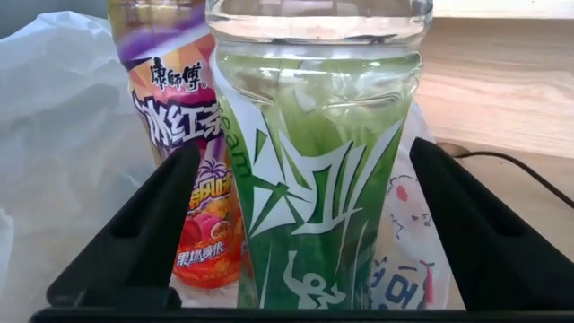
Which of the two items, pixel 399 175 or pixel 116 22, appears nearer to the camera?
pixel 116 22

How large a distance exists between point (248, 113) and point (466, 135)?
44.3 cm

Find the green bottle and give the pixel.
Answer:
(315, 223)

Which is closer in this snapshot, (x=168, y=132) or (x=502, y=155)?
(x=168, y=132)

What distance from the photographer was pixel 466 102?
1.379 feet

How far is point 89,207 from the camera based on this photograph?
0.245 meters

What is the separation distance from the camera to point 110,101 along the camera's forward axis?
230 millimetres

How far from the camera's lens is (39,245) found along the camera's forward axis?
21.0 cm

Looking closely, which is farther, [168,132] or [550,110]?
[550,110]

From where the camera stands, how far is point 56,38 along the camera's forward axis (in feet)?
0.568

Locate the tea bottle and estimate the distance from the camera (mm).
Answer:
[178,107], 144 mm

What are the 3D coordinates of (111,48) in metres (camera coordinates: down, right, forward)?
(-0.075, -0.117, 0.197)

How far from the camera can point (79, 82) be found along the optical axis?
0.202 meters

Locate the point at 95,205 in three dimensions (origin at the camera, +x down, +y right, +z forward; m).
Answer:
(0.038, -0.161, 0.249)

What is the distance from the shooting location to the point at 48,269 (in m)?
0.207

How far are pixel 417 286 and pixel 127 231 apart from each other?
0.488 ft

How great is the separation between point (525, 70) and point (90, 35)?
47.0 cm

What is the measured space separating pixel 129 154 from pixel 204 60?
0.169 m

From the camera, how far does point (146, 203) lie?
91 mm
